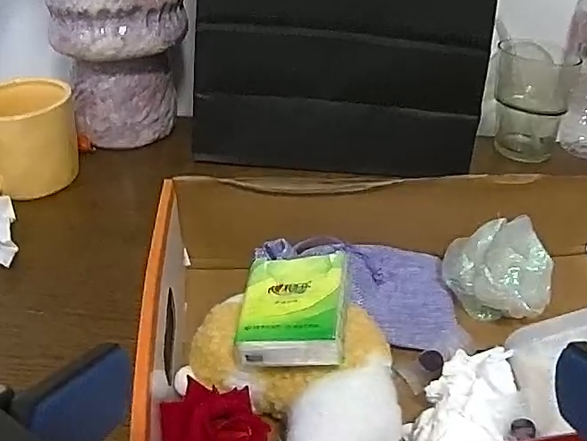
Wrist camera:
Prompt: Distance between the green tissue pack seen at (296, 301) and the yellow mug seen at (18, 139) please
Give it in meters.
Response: ~0.314 m

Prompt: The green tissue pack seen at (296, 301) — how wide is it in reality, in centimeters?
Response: ~5.1 cm

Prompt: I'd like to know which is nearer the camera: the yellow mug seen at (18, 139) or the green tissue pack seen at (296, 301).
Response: the green tissue pack

